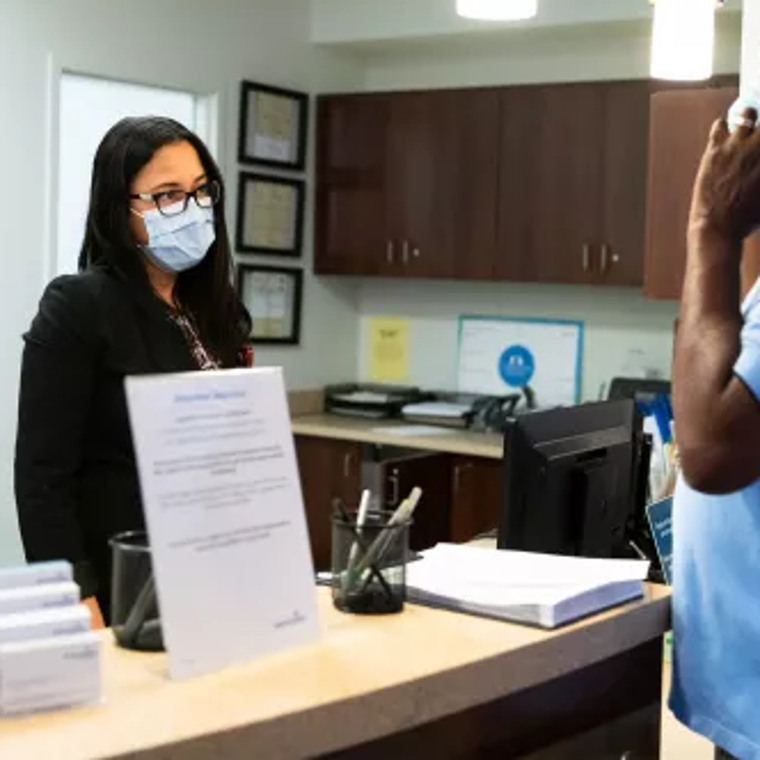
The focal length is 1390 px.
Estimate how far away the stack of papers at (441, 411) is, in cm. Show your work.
Edge pixels: (401, 410), (472, 409)
Actual size parallel to the image plane ≈ 27.5 cm
Size in pixels = √((472 - 401)² + (410 - 409)²) = 71 px
Depth = focal length × actual size / size in pixels = 1390 × 27.5 / 71 = 538.4 cm
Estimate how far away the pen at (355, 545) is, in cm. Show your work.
Edge pixels: (365, 489), (348, 594)
Actual size parallel to the image plane ≈ 12.1 cm
Size in pixels = √((365 - 348)² + (594 - 489)²) = 106 px
Depth = focal length × actual size / size in pixels = 1390 × 12.1 / 106 = 158.7 cm
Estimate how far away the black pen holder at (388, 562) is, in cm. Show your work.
Edge pixels: (370, 510), (370, 614)
Actual size parallel to the image plane ≈ 11.8 cm
Size in pixels = 614 - 510 = 104 px
Depth = focal length × actual size / size in pixels = 1390 × 11.8 / 104 = 157.7 cm
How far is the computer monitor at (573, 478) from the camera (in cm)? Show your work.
Edge pixels: (589, 402), (590, 557)
Actual size parallel to the image plane ≈ 25.2 cm
Size in pixels = √((590 - 589)² + (557 - 402)²) = 155 px
Depth = focal length × actual size / size in pixels = 1390 × 25.2 / 155 = 226.0 cm
